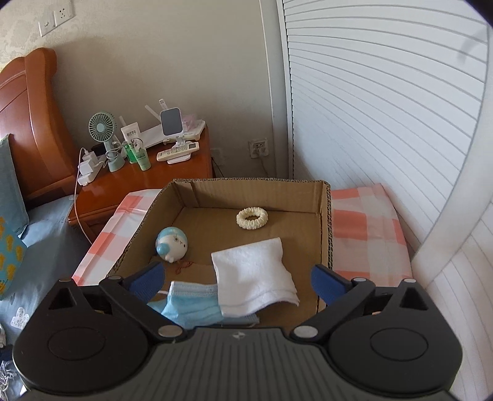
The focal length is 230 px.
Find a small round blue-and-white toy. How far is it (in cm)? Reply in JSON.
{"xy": [171, 244], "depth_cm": 29.7}
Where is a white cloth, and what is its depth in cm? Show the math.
Position in the image: (253, 274)
Endpoints: (217, 287), (288, 271)
Apparent span = sqrt((288 - 217)^2 + (287 - 271)^2) = 73 px
True span: about 8.6 cm
Depth = focal length * true span / apparent span = 230 * 8.6 / 73 = 27.1 cm
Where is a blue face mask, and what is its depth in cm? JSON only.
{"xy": [191, 305], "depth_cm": 21.9}
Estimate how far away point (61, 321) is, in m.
0.05
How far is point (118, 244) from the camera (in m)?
0.39
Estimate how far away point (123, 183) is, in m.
0.65
